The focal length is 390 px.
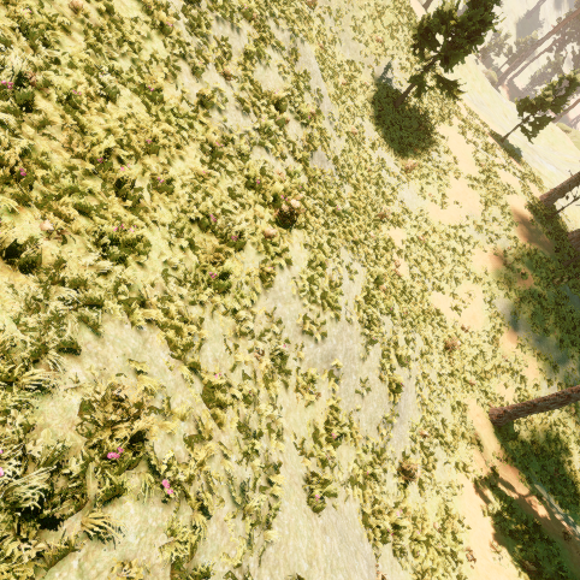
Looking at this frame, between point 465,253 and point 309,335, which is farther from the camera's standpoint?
point 465,253

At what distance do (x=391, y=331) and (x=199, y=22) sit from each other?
11.0 meters

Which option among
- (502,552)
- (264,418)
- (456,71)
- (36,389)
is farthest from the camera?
(456,71)

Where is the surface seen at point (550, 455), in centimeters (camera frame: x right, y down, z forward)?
(1303, 835, 1960)

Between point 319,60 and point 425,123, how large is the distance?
11.6 m

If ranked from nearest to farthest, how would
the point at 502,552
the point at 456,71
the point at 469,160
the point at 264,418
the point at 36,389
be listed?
the point at 36,389, the point at 264,418, the point at 502,552, the point at 469,160, the point at 456,71

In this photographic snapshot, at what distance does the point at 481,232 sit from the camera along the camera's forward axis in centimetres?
2415

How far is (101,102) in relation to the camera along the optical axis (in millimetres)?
6597

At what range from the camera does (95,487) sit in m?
3.06

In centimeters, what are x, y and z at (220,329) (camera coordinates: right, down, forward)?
(-123, 70, 669)

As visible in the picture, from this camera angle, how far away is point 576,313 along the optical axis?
2436 centimetres

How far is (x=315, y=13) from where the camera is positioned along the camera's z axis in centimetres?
2150

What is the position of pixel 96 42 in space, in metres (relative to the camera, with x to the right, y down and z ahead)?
(-3.66, -4.64, 7.34)

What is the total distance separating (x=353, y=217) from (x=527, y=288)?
14054 millimetres

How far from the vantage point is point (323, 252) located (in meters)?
11.0

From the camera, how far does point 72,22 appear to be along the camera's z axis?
7030mm

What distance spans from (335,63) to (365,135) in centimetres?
411

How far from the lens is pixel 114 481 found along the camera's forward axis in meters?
3.06

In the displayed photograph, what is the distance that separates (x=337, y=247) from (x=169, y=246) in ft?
21.6

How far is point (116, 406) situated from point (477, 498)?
53.2 feet

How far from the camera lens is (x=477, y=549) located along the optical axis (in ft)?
43.2

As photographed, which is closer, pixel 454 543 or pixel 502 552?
pixel 454 543

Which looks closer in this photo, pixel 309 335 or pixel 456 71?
pixel 309 335
